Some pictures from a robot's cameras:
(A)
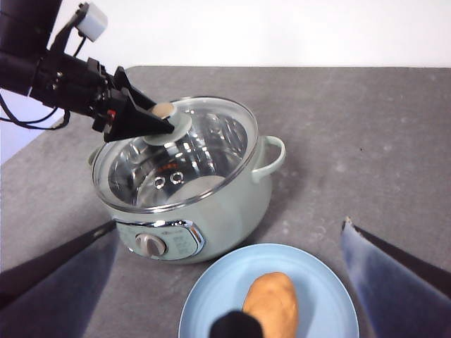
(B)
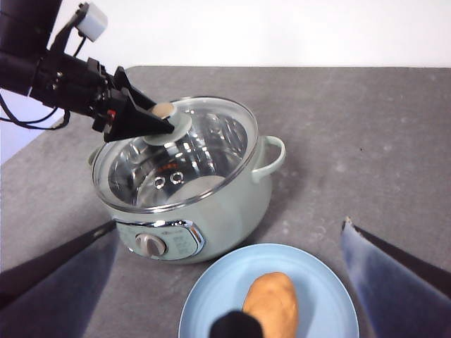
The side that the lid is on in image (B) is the left.
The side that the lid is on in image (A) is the left.
